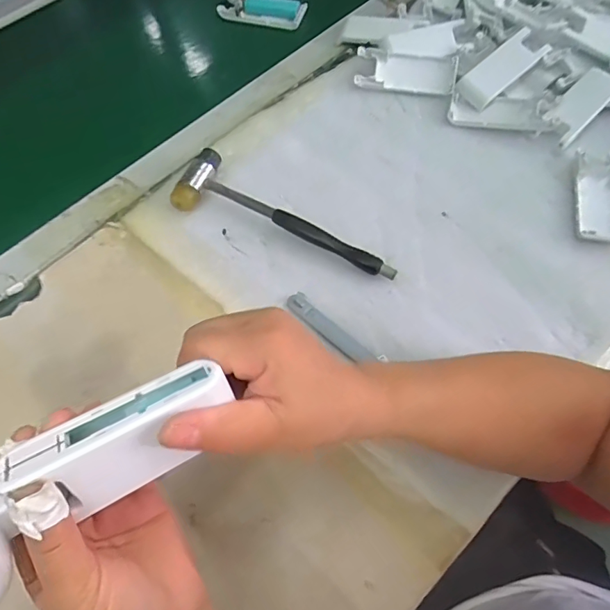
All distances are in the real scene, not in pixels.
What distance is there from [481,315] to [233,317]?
9.46 inches

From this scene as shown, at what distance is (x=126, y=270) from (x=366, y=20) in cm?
38.8

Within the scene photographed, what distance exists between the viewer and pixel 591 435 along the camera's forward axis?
0.940 ft

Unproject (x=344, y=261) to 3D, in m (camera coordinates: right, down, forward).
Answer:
(0.035, -0.038, 0.413)

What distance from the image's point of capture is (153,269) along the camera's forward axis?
42.7 centimetres

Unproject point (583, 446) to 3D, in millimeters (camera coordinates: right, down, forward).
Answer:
(167, 85, 286)

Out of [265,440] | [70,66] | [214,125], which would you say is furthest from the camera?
[70,66]

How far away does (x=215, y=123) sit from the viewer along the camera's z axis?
0.491 metres

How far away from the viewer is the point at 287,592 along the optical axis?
327 millimetres

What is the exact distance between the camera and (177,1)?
23.48 inches

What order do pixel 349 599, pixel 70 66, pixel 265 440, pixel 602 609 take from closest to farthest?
pixel 265 440 → pixel 349 599 → pixel 602 609 → pixel 70 66

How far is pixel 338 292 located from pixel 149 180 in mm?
223

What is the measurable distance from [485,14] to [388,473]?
487 millimetres

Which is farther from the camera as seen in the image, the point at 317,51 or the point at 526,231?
the point at 317,51

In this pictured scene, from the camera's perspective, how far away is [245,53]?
0.607 meters

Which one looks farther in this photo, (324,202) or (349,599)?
(324,202)

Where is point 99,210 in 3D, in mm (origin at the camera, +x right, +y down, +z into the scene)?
(-196, -90, 453)

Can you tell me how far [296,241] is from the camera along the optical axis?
425 mm

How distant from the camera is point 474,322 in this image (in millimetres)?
404

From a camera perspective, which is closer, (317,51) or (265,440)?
(265,440)

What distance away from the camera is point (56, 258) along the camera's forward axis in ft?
1.432

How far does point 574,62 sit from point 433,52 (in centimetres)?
14.1

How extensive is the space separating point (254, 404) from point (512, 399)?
0.167 m
